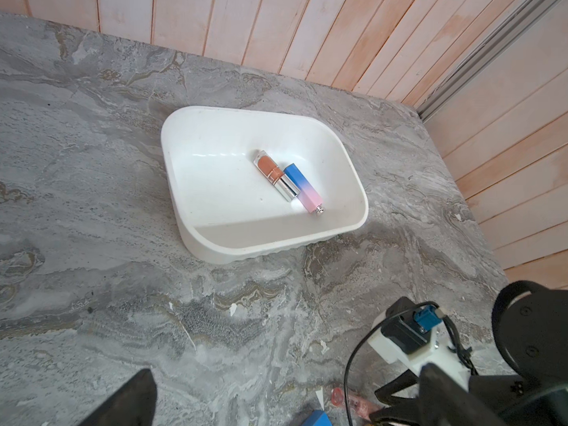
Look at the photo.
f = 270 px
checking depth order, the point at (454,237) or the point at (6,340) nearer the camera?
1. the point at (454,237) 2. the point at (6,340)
2
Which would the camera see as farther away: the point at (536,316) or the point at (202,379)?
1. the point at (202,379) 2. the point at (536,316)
1
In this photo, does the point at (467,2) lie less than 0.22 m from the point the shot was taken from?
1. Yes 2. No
2
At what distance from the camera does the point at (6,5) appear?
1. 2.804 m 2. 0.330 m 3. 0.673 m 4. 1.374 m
2
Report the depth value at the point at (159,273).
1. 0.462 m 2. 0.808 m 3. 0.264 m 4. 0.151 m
3
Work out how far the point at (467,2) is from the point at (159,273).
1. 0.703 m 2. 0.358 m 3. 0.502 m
1
